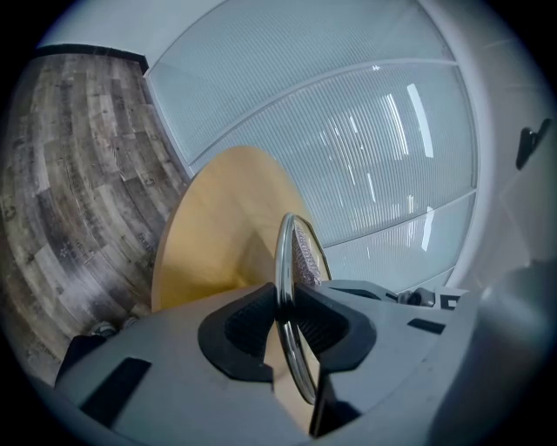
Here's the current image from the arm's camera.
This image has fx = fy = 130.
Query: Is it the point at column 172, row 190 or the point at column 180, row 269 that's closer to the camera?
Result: the point at column 180, row 269
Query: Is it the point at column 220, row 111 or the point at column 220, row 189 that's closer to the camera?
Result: the point at column 220, row 189
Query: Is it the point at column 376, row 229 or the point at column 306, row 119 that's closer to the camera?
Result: the point at column 306, row 119
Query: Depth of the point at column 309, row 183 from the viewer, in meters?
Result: 0.800 meters
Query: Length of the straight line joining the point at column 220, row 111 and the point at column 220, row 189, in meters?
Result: 0.867 meters
